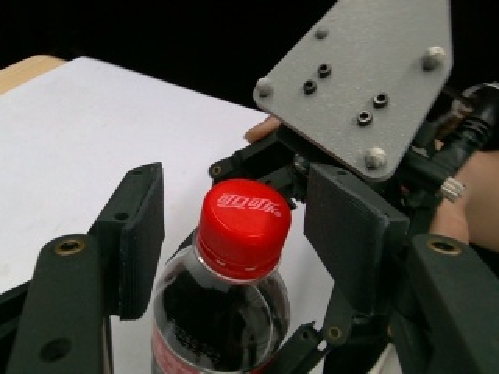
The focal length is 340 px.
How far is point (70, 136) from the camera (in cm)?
43.3
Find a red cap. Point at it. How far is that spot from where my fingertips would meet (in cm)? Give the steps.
Where the fingertips would meet: pixel (242, 193), depth ≈ 11.2 cm
Red cap: pixel (244, 226), depth ≈ 11.1 cm
Forward = object depth − fingertip depth = 11.1 − 11.2 = -0.1 cm
Right of the fingertips ≈ 0.1 cm
Down from the fingertips ≈ 1.1 cm
Straight-line distance = √(forward² + right² + down²) = √((-0.1)² + 0.1² + 1.1²) = 1.1 cm
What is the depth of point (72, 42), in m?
1.270
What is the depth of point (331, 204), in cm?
9.4
